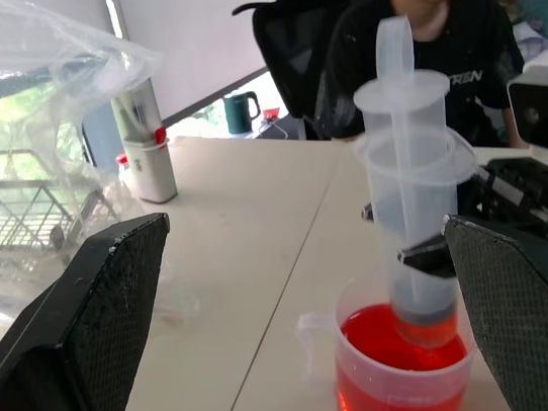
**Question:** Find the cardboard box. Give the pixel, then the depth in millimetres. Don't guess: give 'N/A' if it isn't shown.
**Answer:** N/A

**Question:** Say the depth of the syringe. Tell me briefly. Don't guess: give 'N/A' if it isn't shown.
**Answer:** Close to 177 millimeters.

